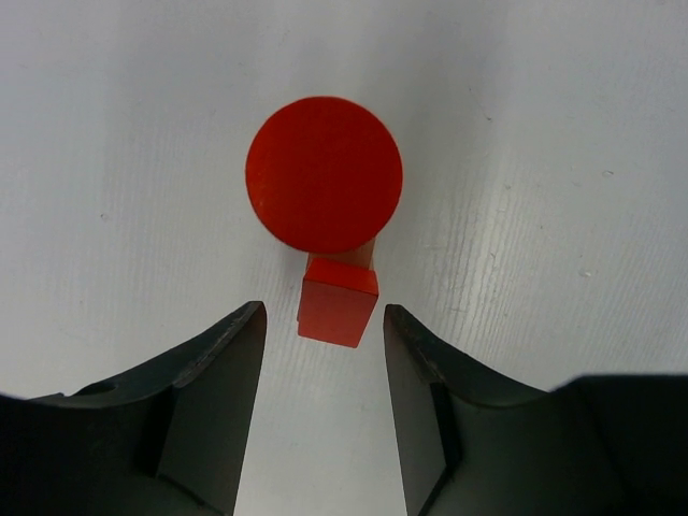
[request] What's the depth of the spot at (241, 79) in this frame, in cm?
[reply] 21
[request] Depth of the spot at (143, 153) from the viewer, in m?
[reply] 0.22
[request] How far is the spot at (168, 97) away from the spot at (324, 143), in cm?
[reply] 19
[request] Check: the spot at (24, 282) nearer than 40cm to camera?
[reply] Yes.
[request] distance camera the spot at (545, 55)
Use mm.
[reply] 203
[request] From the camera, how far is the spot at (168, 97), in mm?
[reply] 214
